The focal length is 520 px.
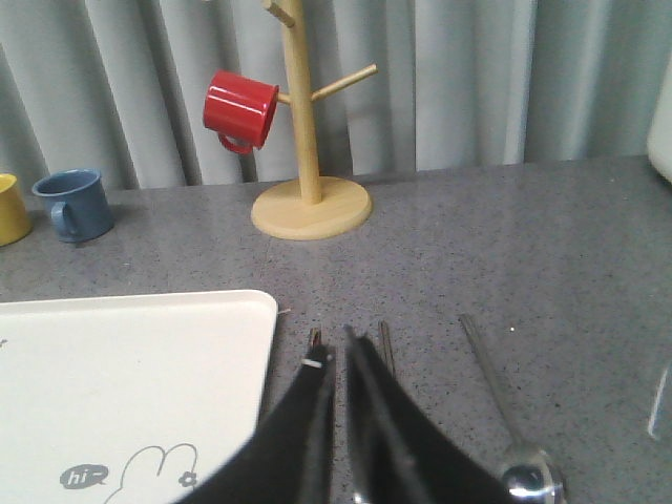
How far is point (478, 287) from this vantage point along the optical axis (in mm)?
480

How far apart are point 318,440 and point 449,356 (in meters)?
0.351

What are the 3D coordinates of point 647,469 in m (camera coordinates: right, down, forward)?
(0.190, 0.139, 0.314)

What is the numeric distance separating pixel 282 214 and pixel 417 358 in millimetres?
266

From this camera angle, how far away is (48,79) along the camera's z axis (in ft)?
2.180

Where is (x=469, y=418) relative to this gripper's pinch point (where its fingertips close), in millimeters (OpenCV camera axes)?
(91, 91, 241)

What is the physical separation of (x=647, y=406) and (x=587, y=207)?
0.288m

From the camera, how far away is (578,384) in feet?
1.228

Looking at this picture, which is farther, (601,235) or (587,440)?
(601,235)

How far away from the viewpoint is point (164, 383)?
0.406 meters

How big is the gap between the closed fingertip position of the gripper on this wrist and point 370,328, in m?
0.332

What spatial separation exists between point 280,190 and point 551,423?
1.396ft

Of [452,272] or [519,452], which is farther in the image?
[452,272]

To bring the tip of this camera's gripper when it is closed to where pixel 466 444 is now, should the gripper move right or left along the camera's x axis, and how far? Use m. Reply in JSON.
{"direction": "right", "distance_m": 0.084}

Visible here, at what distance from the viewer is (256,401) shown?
371mm

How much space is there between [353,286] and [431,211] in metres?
0.167

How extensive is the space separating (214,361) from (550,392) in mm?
256

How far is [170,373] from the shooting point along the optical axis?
0.415 meters

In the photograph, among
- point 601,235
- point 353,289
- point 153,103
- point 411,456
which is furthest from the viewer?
point 153,103

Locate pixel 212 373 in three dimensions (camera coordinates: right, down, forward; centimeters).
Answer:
(-9.5, 10.6, 41.2)

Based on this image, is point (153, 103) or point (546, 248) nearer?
point (546, 248)

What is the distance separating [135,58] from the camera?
25.47 inches

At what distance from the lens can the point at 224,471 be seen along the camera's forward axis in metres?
0.068

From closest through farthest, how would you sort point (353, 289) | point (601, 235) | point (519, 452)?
1. point (519, 452)
2. point (353, 289)
3. point (601, 235)

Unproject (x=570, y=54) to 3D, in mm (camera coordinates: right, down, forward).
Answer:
(293, -229, 643)

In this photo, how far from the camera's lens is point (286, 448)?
0.073 metres

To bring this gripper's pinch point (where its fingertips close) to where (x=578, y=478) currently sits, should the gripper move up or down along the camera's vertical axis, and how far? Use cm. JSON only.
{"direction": "down", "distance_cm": 11.2}
